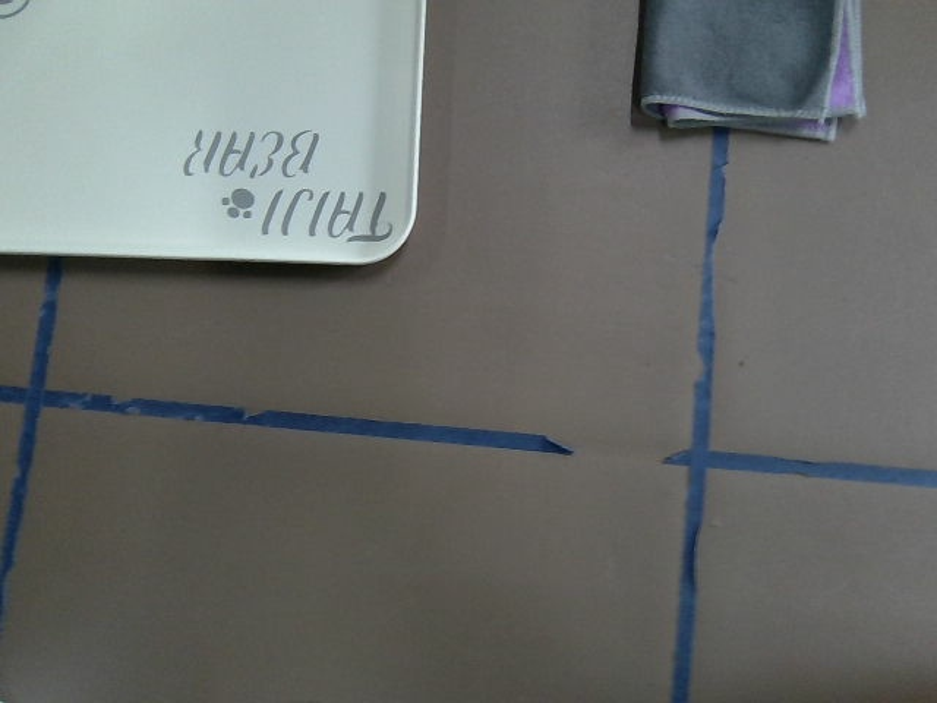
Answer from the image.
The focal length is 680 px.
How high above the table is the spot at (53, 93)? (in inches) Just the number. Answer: 0
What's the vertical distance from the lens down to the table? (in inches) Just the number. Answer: 16
